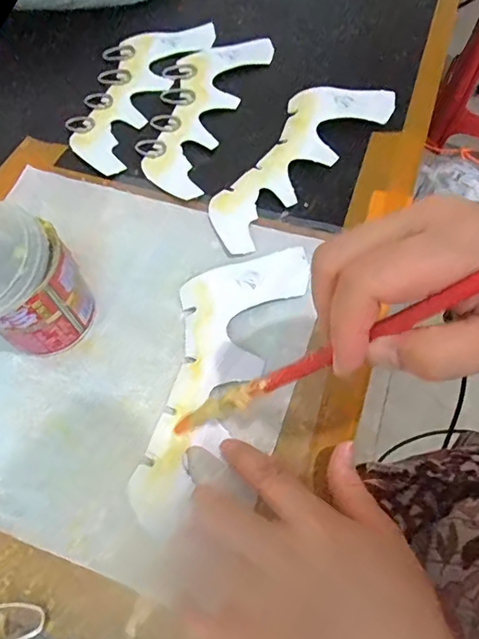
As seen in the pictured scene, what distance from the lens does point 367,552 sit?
230mm

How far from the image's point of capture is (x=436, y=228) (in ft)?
0.58

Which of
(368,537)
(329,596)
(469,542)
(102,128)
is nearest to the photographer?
(329,596)

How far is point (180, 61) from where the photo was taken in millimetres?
496

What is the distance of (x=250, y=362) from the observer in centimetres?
32.4

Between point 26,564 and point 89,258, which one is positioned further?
point 89,258

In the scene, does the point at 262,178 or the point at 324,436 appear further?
the point at 262,178

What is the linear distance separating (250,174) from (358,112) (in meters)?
0.12

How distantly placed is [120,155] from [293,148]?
0.15 meters

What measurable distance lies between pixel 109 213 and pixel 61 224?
38mm

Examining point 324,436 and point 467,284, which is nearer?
point 467,284

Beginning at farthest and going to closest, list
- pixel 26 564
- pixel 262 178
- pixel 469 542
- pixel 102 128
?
pixel 102 128 > pixel 262 178 > pixel 469 542 > pixel 26 564

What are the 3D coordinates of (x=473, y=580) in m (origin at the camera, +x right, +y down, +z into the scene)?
(0.161, 0.180, 0.339)

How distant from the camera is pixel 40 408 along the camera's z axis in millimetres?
316

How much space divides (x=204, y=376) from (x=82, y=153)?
0.795 feet

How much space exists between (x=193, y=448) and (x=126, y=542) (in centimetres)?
6.3

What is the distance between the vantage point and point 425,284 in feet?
0.56

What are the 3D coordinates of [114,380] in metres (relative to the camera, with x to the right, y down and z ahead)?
(-0.083, 0.040, 0.324)

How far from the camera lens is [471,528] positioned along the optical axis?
1.163ft

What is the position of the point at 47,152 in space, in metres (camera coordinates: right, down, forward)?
(-0.170, -0.148, 0.435)

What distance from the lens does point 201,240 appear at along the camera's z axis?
14.81 inches

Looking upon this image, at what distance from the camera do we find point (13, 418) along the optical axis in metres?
0.32

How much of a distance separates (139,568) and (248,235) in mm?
236
